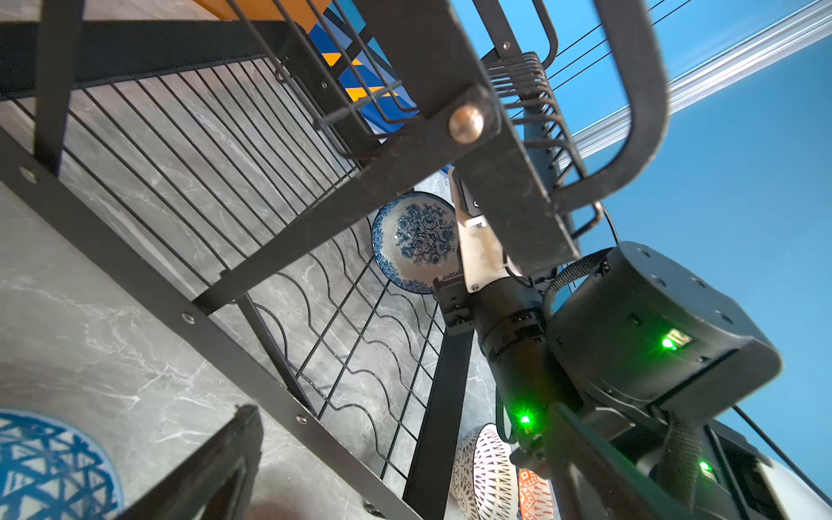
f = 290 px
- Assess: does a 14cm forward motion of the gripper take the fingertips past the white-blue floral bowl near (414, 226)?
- nope
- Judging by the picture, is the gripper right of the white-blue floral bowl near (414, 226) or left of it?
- left
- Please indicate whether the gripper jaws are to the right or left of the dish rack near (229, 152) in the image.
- right
